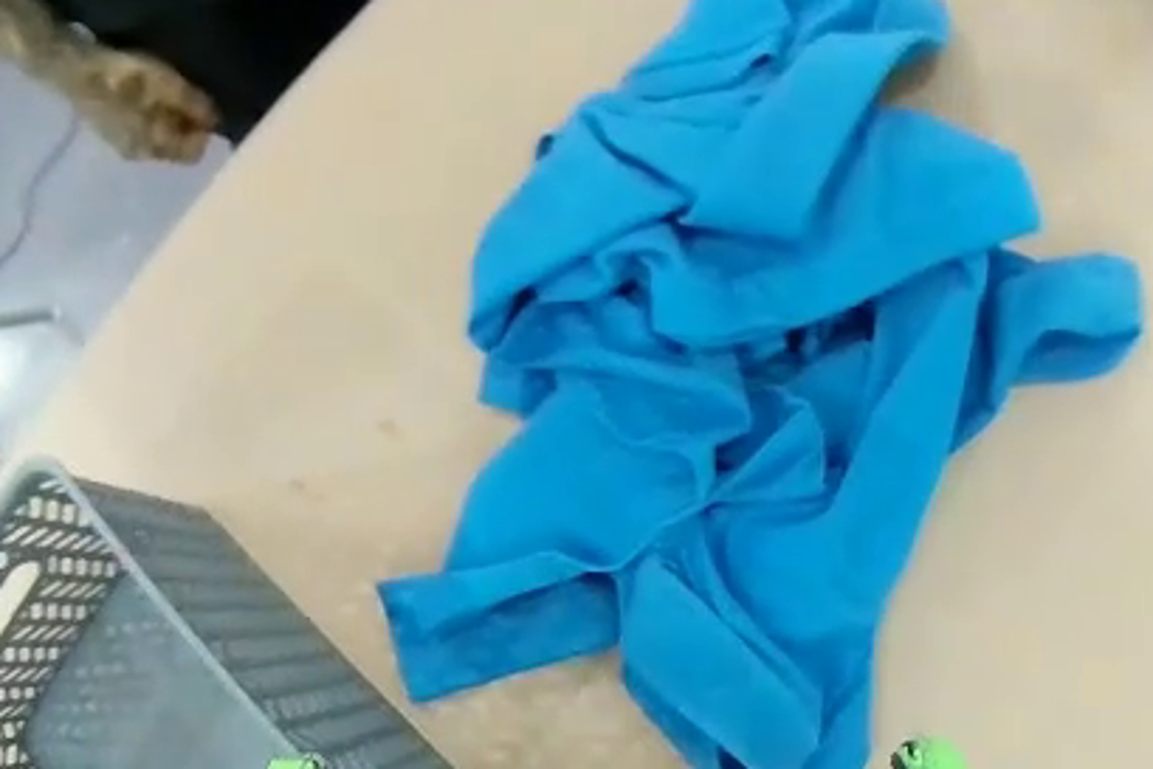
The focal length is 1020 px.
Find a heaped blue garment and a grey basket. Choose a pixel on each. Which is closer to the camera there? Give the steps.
Heaped blue garment: pixel (756, 305), depth ≈ 39.7 cm
Grey basket: pixel (102, 677), depth ≈ 50.7 cm
Compare the depths: 39.7 < 50.7
Answer: heaped blue garment
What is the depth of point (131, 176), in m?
1.511
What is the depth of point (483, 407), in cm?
49.3
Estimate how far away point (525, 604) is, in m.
0.461
